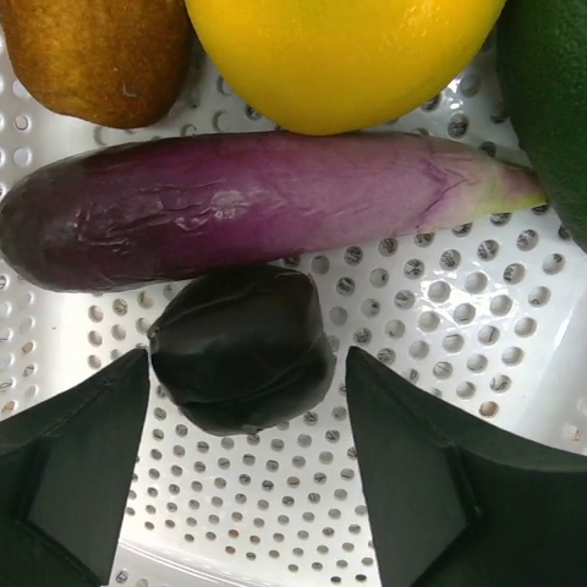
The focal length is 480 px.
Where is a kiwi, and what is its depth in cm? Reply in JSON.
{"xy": [98, 50], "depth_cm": 11.8}
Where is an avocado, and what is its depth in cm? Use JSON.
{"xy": [581, 122], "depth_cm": 10.2}
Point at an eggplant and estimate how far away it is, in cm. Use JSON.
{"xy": [251, 208], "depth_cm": 12.9}
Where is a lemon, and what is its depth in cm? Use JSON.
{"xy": [343, 55], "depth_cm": 9.7}
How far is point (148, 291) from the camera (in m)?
0.190
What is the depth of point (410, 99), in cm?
10.9
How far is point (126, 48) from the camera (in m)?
0.119
